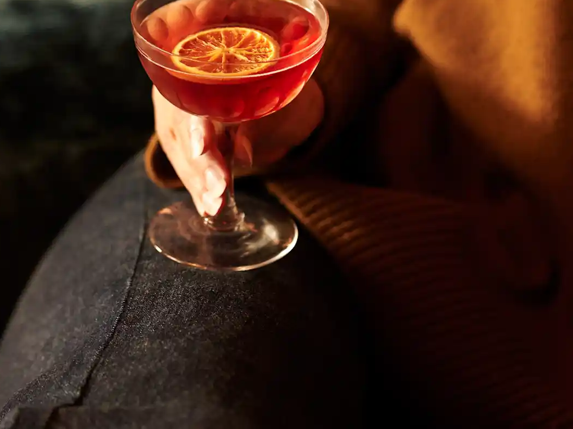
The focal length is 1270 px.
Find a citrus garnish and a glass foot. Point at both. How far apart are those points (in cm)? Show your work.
Citrus garnish: pixel (225, 51), depth ≈ 57.6 cm
Glass foot: pixel (224, 246), depth ≈ 61.9 cm
Difference in the image plane ≈ 9.2 cm
Depth difference = 61.9 - 57.6 = 4.3 cm
Distance = sqrt(difference in the image plane^2 + depth difference^2) = sqrt(9.2^2 + 4.3^2) = 10.2 cm
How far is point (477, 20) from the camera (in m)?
0.694
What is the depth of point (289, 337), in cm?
57.4
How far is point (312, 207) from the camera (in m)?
0.635
